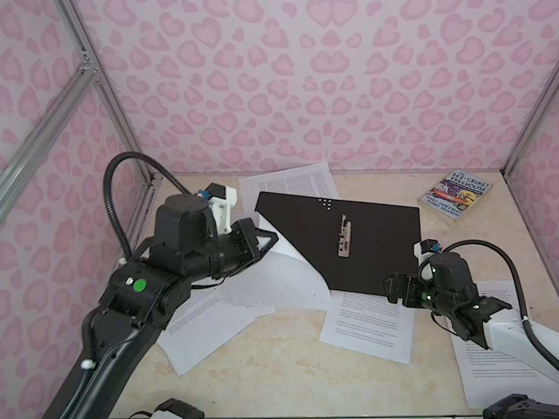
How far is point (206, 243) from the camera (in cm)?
55.2
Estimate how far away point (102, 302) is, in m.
0.444
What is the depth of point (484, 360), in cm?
85.4
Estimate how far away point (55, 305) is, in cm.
84.7
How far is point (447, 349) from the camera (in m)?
0.871
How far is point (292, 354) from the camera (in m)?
0.868
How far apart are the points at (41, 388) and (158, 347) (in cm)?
23.7
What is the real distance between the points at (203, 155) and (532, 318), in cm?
102.8
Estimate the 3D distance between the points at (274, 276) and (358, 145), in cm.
58.5
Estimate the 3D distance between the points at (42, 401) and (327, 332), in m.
0.623
